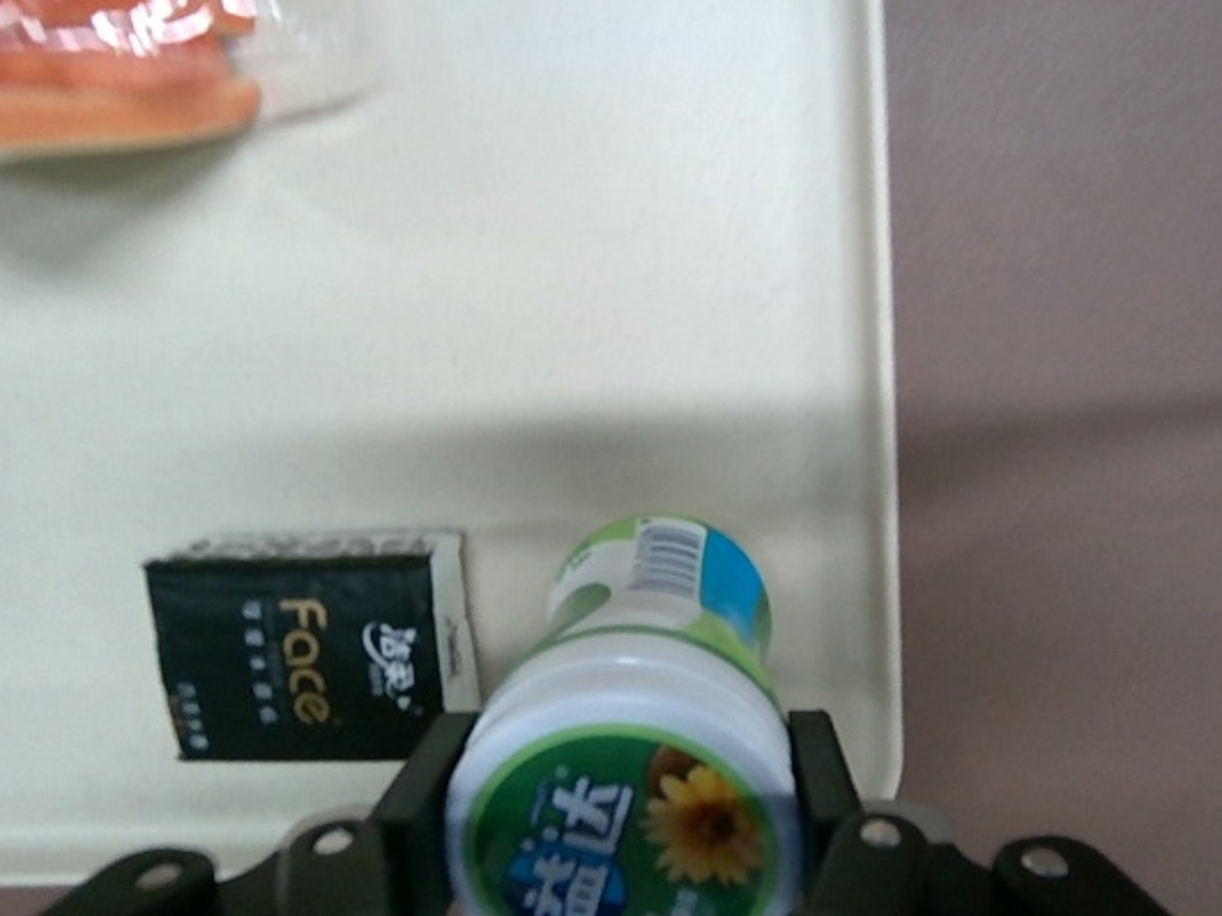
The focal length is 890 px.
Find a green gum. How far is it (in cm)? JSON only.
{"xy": [627, 808], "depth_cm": 12.6}
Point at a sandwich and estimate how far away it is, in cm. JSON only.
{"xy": [109, 26], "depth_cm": 18.3}
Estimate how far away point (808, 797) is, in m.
0.116
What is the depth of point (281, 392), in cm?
23.0
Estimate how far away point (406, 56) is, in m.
0.212
